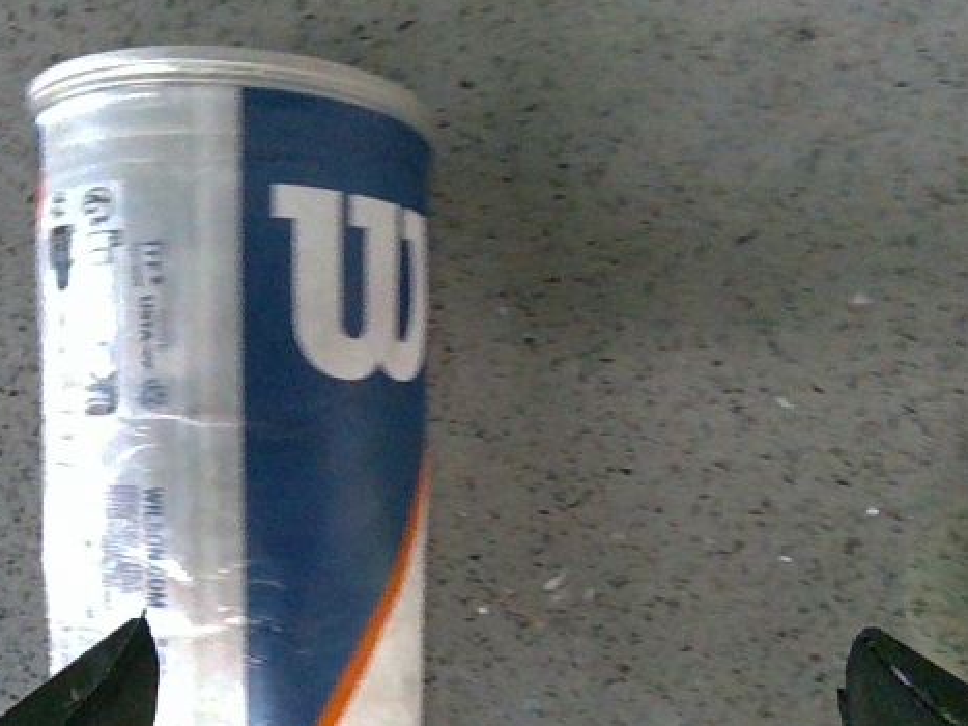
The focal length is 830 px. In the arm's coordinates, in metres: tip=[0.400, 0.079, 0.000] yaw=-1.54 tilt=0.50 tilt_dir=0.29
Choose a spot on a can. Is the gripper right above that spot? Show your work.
Can: pixel (235, 198)
Spot straight below the gripper: (505, 540)
Offset right in the picture ≈ -0.039 m
Offset up in the picture ≈ 0.060 m
Picture right, in the arm's axes = (cos(yaw), sin(yaw)) = (cos(-1.54), sin(-1.54)) = (0.031, -1.000)
Picture up, in the arm's axes = (-sin(yaw), cos(yaw)) = (1.000, 0.031)
Move = offset right · picture right + offset up · picture up = -0.039 · (0.031, -1.000) + 0.060 · (1.000, 0.031) = (0.059, 0.041) m
New position = tip + move = (0.400, 0.079) + (0.059, 0.041) = (0.459, 0.120) m
Distance to move = √(0.059² + 0.041²) = 0.072 m
Lined up (within 0.02 m)? 0.072 ≥ 0.02, so no
